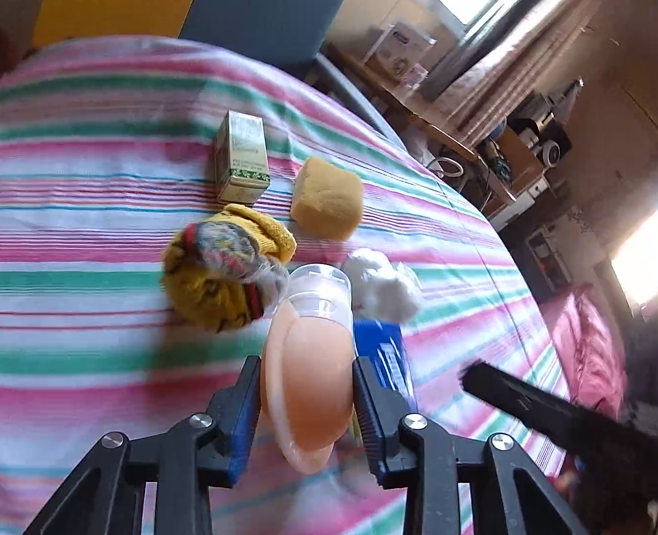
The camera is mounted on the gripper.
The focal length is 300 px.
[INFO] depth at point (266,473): 0.12m
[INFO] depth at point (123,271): 0.14m
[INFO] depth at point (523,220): 2.10m
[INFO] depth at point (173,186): 0.19m
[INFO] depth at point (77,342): 0.10m
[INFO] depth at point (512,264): 0.57m
